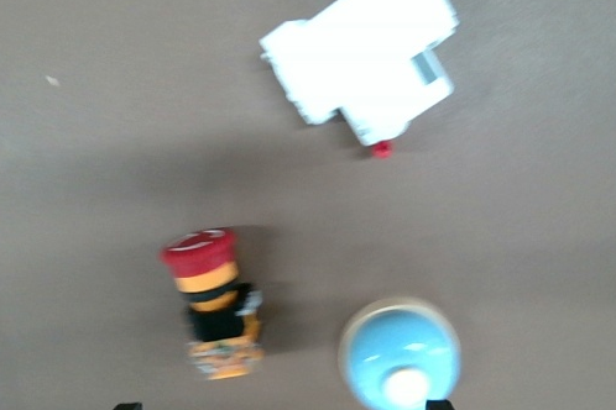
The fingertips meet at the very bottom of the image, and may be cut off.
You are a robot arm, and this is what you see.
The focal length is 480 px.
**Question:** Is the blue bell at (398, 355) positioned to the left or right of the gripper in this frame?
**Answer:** right

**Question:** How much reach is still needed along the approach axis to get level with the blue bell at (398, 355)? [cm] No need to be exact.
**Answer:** 8

